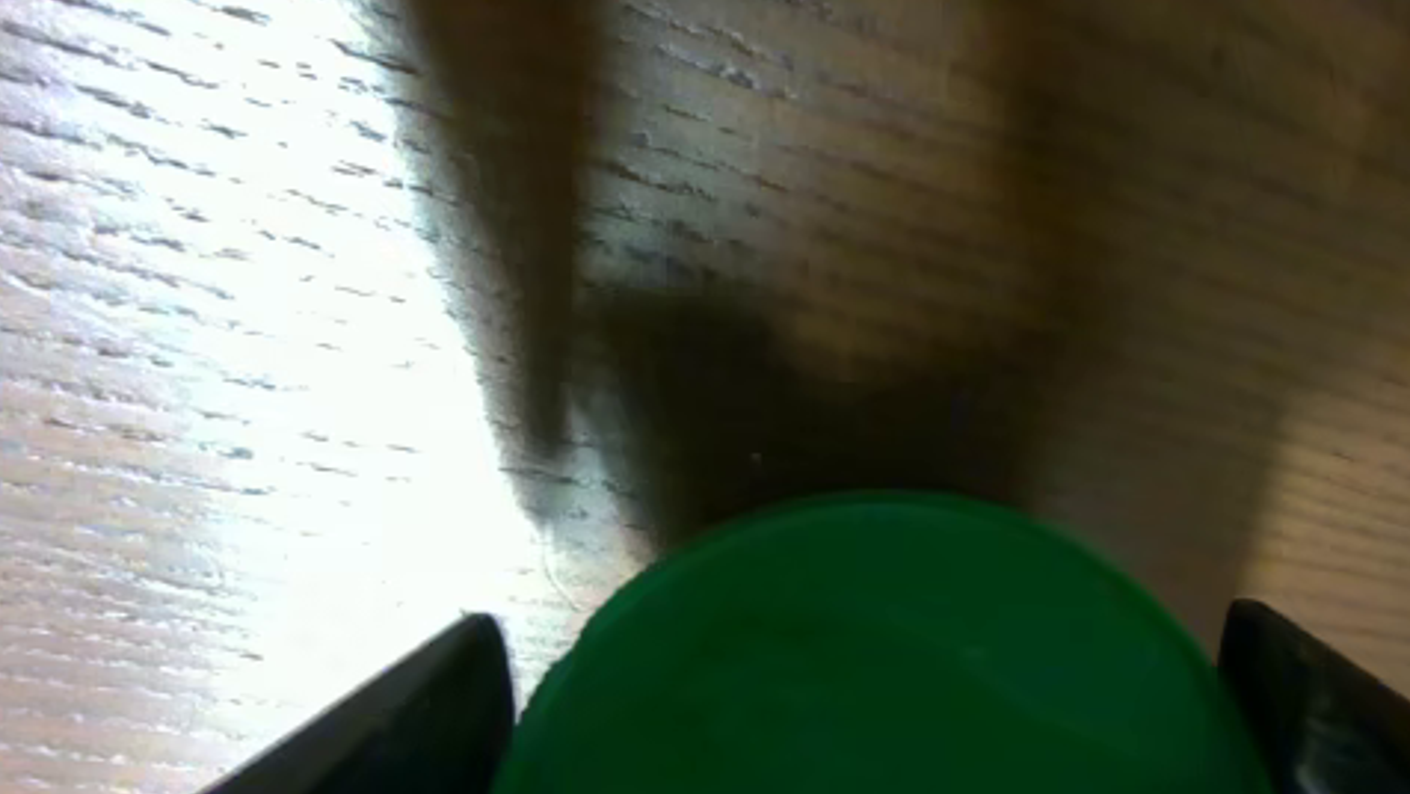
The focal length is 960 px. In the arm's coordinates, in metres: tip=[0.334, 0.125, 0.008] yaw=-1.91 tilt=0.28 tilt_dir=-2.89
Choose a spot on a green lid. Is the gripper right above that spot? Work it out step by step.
Green lid: at (878, 691)
Going straight down, the gripper lands at: (818, 535)
Gap right in the picture ~ 0.002 m
Gap up in the picture ~ 0.013 m (measured in the arm's xy plane; from this camera angle, the point appears below the landing spot)
Picture right, in the arm's axes = (cos(yaw), sin(yaw)) = (cos(-1.91), sin(-1.91)) = (-0.333, -0.943)
Picture up, in the arm's axes = (-sin(yaw), cos(yaw)) = (0.943, -0.333)
Move = gap right * picture right + gap up * picture up = 0.002 * (-0.333, -0.943) + 0.013 * (0.943, -0.333) = (0.012, -0.006) m
New position = tip + move = (0.334, 0.125) + (0.012, -0.006) = (0.346, 0.119) m
Distance to move = sqrt(0.012**2 + (-0.006)**2) = 0.013 m
Lined up (within 0.02 m)? 0.013 < 0.02, so yes
